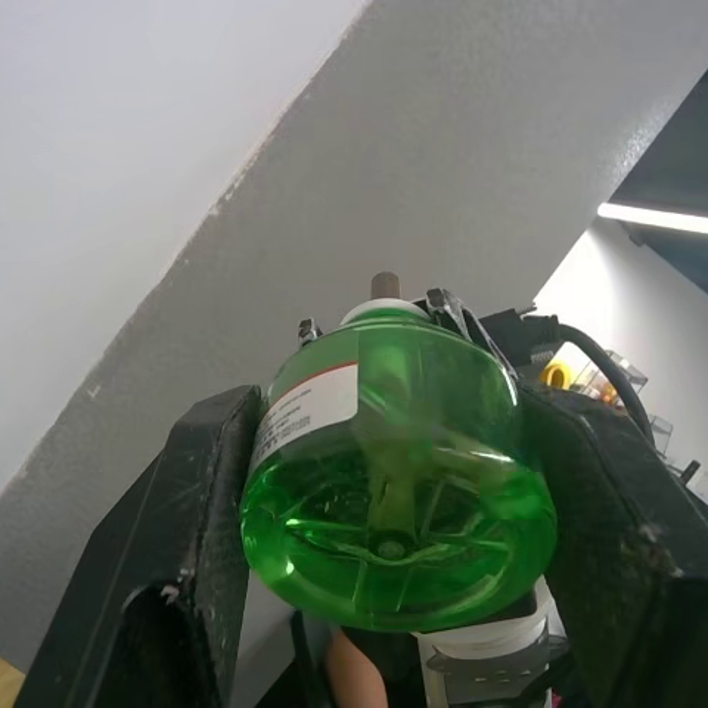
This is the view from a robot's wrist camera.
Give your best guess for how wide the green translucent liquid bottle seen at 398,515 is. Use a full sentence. The physical width of the green translucent liquid bottle seen at 398,515 comes out to 1.5 inches.
